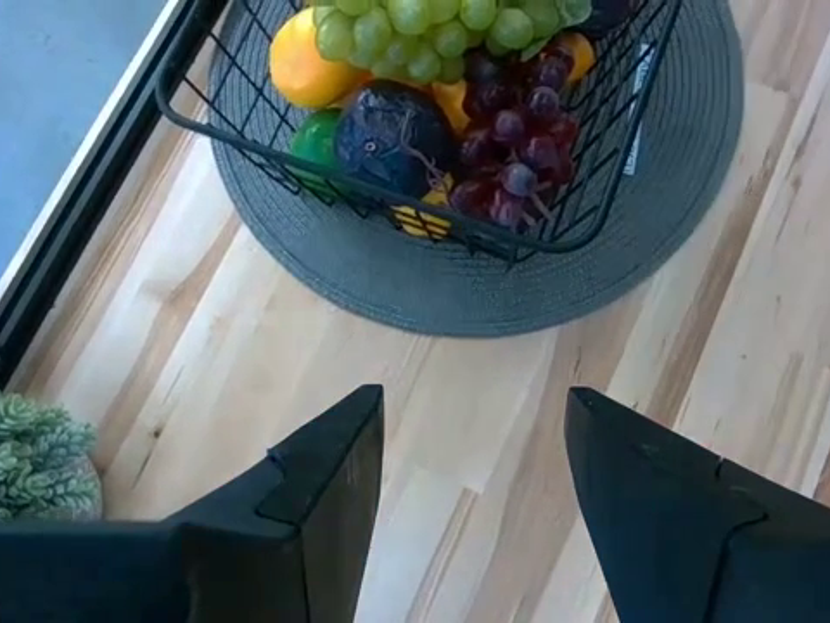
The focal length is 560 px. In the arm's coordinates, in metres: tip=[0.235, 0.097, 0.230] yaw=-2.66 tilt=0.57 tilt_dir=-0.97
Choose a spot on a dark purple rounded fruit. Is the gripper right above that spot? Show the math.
Dark purple rounded fruit: pixel (388, 141)
Where the gripper would land: (483, 431)
Offset right in the picture: about -0.044 m
Offset up in the picture: about 0.139 m
Picture right, in the arm's axes = (cos(yaw), sin(yaw)) = (cos(-2.66), sin(-2.66)) = (-0.886, -0.463)
Picture up, in the arm's axes = (-sin(yaw), cos(yaw)) = (0.463, -0.886)
Move = offset right * picture right + offset up * picture up = -0.044 * (-0.886, -0.463) + 0.139 * (0.463, -0.886) = (0.103, -0.103) m
New position = tip + move = (0.235, 0.097) + (0.103, -0.103) = (0.338, -0.006) m
Length of the move = sqrt(0.103^2 + (-0.103)^2) = 0.146 m
Lined up (within 0.02 m)? 0.146 >= 0.02, so no
